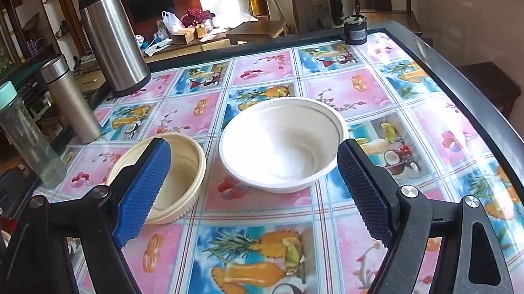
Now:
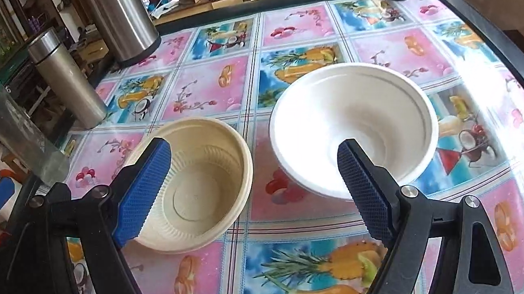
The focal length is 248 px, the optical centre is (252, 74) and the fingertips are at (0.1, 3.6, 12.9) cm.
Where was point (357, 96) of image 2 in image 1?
[294, 123]
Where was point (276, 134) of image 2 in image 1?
[224, 149]
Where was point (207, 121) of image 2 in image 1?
[178, 136]
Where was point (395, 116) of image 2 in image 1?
[322, 138]
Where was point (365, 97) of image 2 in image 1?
[300, 123]
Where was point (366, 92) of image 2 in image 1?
[301, 119]
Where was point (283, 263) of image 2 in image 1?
[225, 242]
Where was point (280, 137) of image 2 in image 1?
[227, 151]
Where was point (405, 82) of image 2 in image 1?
[330, 112]
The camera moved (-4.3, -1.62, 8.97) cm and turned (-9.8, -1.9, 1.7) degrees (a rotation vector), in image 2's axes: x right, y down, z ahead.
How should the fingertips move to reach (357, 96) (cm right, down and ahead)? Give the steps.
Same point in image 1: (294, 123)
Lens distortion: too large to triangulate
Depth by eye ≈ 24.8 cm
Right of the camera ≈ 11.2 cm
Down from the camera ≈ 2.4 cm
Offset = (right, down, depth) − fingertips = (11.2, 2.4, 24.8) − (0.1, 3.6, 12.9) = (11.1, -1.2, 11.9) cm
Between the fingers? no
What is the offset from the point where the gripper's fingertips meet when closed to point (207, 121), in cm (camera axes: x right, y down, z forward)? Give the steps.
Same point in image 1: (178, 136)
Lens distortion: too large to triangulate
Depth by eye ≈ 24.9 cm
Right of the camera ≈ -4.7 cm
Down from the camera ≈ 4.8 cm
Offset = (right, down, depth) − fingertips = (-4.7, 4.8, 24.9) − (0.1, 3.6, 12.9) = (-4.8, 1.2, 12.0) cm
Between the fingers? no
